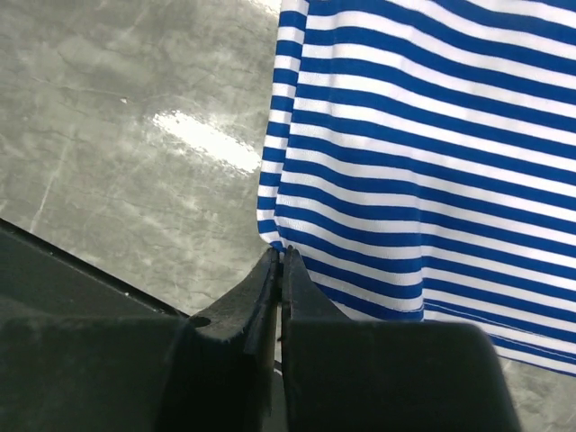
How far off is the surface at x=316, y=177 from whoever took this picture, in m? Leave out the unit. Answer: 0.149
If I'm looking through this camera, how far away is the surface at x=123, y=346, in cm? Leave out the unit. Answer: 3.2
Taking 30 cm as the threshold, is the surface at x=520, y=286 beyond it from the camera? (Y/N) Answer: N.
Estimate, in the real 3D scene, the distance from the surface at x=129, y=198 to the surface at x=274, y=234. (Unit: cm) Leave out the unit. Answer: 6.9
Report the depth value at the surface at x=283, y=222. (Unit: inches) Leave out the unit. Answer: 6.1
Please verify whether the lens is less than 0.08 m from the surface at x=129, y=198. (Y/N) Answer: N.
